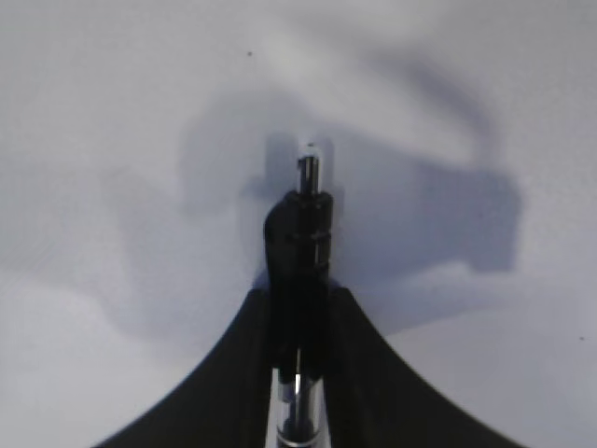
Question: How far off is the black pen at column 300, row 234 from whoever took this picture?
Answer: Around 4.2 inches.

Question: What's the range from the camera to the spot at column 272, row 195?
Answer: Around 4.4 inches.

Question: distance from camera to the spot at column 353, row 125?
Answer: Around 4.1 inches.

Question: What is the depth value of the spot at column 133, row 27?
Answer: Around 3.9 inches.

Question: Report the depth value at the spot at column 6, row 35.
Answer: Around 4.0 inches.

